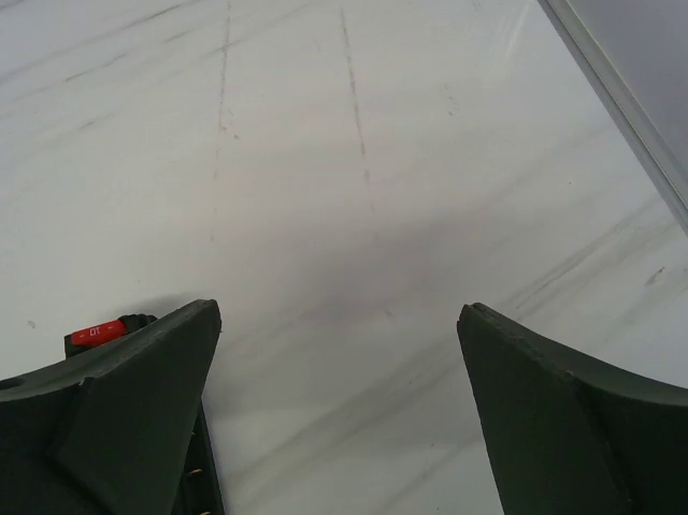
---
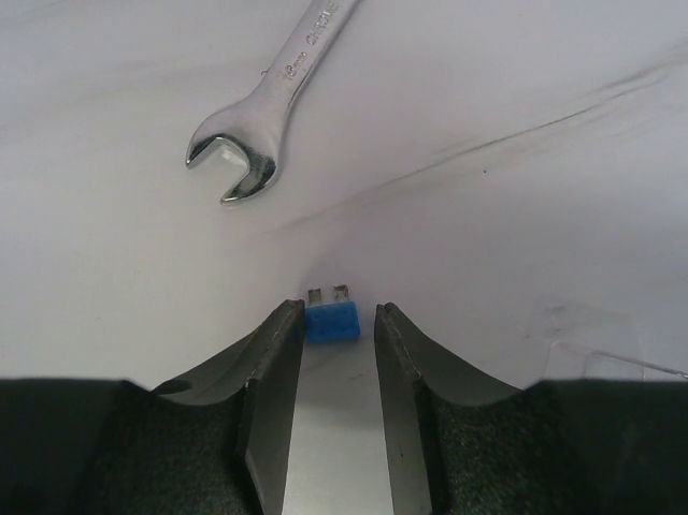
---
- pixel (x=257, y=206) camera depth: 6.0 inches.
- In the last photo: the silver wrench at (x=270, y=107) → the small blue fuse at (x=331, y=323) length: 3.2 inches.
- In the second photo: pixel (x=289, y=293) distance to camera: 6.0 inches.
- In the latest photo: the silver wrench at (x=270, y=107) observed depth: 6.0 inches.
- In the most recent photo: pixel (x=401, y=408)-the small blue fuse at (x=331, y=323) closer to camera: Pixel (x=401, y=408).
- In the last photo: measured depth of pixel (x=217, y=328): 5.9 inches.
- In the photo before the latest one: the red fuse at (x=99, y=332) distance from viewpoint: 6.9 inches.
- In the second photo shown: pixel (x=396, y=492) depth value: 3.9 inches.
